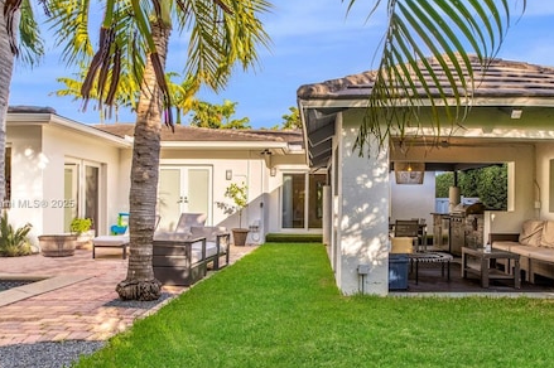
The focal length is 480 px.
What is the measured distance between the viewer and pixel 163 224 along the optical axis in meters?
18.8

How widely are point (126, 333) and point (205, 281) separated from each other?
12.4 feet

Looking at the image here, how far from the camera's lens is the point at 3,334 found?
6049 mm

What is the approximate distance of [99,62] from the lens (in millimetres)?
3146

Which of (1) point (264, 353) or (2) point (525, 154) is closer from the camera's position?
(1) point (264, 353)

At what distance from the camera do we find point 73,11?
7190mm

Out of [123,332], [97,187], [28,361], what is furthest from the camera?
[97,187]

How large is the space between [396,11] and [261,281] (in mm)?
8598

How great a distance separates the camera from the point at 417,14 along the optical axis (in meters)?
1.27

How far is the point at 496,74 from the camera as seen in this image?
8622 mm

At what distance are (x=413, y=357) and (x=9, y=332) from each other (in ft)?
16.1

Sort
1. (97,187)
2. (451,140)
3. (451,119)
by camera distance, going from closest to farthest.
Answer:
(451,119), (451,140), (97,187)

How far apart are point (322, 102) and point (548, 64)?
6.51 m

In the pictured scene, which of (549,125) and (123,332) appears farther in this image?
(549,125)

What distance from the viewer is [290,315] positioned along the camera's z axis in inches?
267

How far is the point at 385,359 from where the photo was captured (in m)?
4.83

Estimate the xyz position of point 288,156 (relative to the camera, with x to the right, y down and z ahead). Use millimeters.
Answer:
(479, -1067, 19246)

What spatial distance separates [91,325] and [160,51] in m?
4.33

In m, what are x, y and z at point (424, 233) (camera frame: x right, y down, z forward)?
(5.10, 1.72, 16.20)

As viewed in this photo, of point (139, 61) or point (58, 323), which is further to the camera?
point (58, 323)

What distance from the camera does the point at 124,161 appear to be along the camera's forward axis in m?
19.4

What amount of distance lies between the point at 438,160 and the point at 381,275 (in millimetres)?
6019

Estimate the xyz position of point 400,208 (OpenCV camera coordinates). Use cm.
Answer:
(578, 115, 2202)
